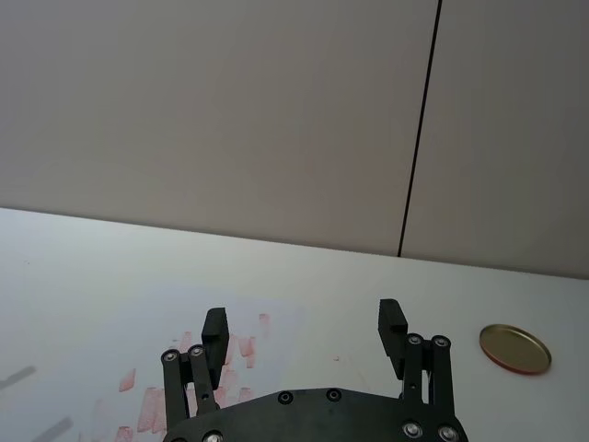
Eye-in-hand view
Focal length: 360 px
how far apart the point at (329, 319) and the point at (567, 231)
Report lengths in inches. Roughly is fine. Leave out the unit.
13
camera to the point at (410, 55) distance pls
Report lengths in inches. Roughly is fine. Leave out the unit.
16
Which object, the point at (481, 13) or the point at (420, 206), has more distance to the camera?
point at (420, 206)
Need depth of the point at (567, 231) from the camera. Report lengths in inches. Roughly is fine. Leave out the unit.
18
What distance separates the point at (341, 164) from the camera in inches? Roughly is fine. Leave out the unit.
19
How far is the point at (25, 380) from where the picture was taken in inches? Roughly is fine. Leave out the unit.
13
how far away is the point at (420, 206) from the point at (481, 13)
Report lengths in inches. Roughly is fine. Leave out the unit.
9
